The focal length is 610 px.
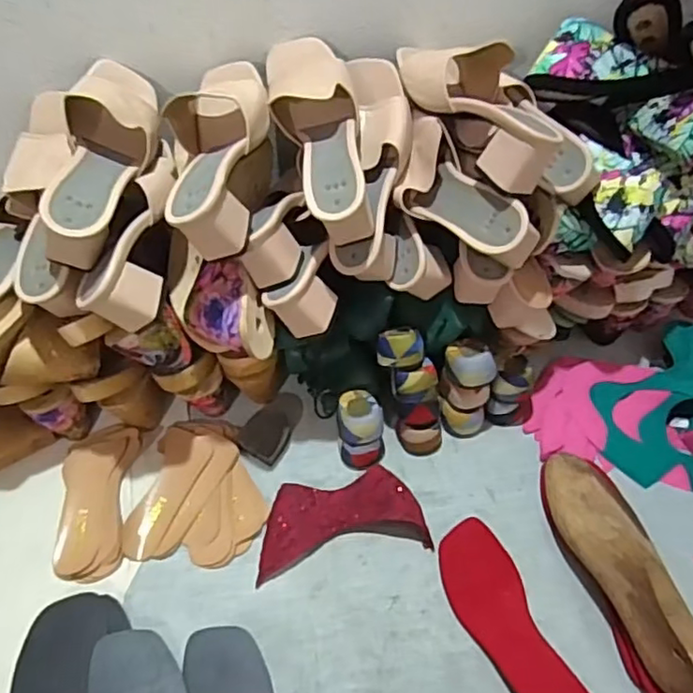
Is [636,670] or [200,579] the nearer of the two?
[636,670]

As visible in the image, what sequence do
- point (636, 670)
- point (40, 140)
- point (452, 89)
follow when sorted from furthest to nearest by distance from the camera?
point (452, 89) > point (40, 140) > point (636, 670)

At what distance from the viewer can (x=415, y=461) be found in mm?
731

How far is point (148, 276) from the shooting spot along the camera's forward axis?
1.878 feet

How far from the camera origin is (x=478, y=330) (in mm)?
733

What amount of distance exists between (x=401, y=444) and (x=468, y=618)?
0.21 meters

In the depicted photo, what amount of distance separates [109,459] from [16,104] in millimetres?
408

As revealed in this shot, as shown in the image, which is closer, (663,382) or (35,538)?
(35,538)

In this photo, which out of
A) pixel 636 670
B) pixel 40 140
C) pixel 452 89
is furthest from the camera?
pixel 452 89

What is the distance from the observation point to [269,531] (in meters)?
0.67

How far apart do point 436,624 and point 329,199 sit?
1.406 ft

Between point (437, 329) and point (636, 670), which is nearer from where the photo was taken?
point (636, 670)

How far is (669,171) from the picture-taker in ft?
2.21

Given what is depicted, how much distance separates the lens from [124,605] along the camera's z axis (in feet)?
2.06

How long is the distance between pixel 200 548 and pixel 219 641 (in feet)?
0.33

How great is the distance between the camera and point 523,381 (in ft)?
2.30

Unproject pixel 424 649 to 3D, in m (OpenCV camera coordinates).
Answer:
(0.076, 0.295, 0.596)

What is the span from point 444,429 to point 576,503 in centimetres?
18.5

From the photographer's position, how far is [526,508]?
2.237 ft

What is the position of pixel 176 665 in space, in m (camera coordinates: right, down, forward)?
(-0.165, 0.309, 0.595)

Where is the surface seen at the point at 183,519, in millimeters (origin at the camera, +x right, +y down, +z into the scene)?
(-182, 193, 684)

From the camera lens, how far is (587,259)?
69.4 cm

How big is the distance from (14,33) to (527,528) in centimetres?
73.4
